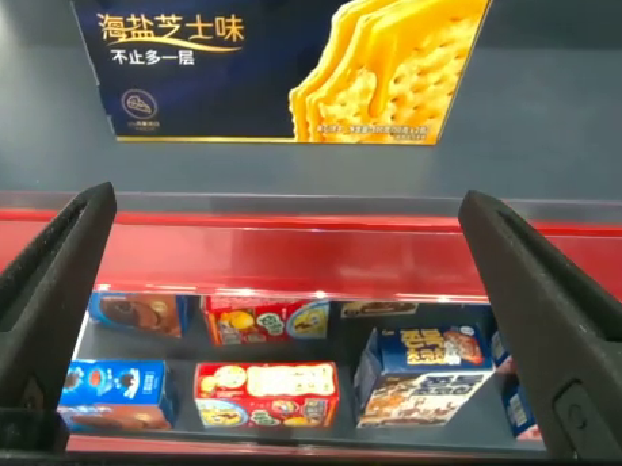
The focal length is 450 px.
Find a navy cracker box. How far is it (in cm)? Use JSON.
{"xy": [256, 60], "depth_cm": 17.5}
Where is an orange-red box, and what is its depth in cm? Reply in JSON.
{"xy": [250, 393], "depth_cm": 42.9}
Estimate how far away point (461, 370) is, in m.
0.379
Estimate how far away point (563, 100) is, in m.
0.227
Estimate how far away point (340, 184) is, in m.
0.190
